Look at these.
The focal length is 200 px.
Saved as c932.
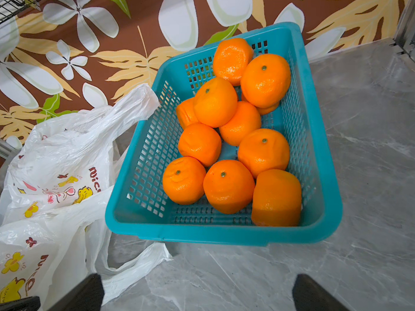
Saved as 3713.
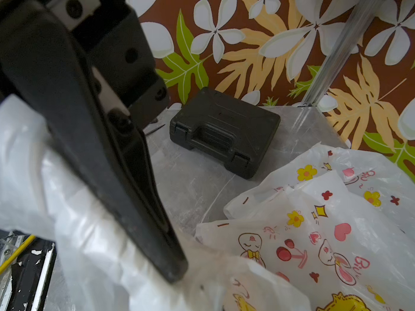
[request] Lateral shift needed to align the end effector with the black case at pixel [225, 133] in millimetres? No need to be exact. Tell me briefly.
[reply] Should be 105 mm to the right.
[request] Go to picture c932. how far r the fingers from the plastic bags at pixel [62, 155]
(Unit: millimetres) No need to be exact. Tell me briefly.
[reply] Approximately 378 mm.
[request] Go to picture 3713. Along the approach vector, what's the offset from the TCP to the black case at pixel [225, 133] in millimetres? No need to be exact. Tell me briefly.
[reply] The black case at pixel [225, 133] is 404 mm ahead.
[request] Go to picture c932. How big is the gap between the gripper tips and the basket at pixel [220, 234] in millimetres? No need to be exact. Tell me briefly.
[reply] 101 mm, roughly.
